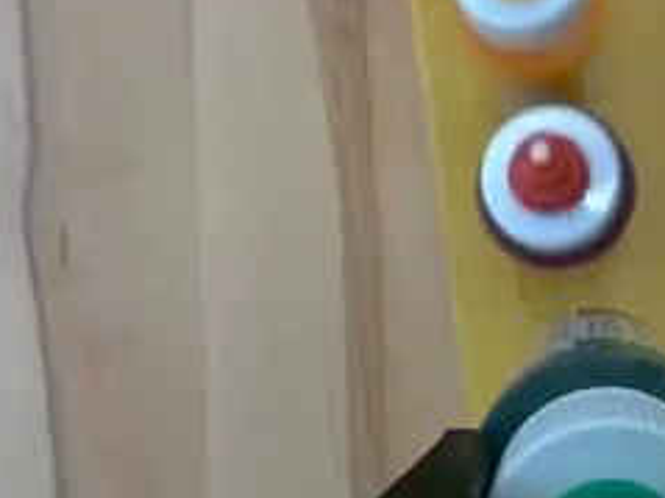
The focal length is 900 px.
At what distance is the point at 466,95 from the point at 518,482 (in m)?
0.20

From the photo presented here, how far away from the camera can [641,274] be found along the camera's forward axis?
25.5cm

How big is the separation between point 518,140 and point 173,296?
154 millimetres

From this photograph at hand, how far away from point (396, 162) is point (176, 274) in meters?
0.08

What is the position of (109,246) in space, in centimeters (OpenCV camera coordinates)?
(-6.7, 0.0, 30.3)

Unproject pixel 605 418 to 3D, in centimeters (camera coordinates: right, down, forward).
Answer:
(2.7, 1.7, 8.6)

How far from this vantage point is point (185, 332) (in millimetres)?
294

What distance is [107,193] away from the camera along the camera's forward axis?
0.30 m

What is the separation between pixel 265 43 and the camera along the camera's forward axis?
0.29m

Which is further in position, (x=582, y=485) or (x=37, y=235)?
(x=37, y=235)

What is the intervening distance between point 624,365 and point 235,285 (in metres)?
0.20

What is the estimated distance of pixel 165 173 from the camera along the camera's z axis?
29.9 centimetres

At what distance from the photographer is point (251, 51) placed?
293mm

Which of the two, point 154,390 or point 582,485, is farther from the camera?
point 154,390

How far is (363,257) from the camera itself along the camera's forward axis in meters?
0.28

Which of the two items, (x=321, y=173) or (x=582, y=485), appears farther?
(x=321, y=173)

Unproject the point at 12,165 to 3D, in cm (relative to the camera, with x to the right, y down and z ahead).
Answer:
(-9.7, -2.5, 31.3)

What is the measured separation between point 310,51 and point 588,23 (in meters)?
0.12

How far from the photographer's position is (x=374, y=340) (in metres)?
0.28

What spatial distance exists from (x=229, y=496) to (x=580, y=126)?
174 mm

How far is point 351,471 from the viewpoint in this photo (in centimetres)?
27.7
